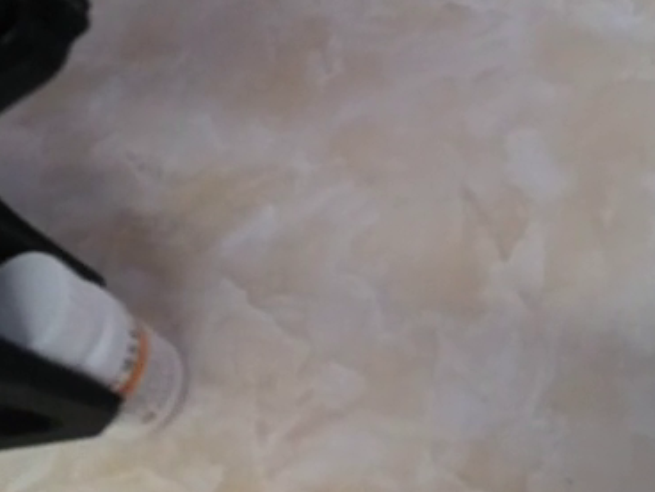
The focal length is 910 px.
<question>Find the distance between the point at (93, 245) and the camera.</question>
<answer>About 11.3 inches from the camera.</answer>
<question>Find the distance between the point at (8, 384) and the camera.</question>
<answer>About 7.6 inches from the camera.</answer>
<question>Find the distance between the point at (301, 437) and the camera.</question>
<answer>About 9.5 inches from the camera.</answer>
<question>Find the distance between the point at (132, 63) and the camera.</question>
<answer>About 12.4 inches from the camera.</answer>
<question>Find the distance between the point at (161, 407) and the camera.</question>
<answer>About 9.8 inches from the camera.</answer>
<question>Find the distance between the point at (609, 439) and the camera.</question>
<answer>About 8.6 inches from the camera.</answer>
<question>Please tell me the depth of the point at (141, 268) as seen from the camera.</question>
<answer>11.0 inches from the camera.</answer>
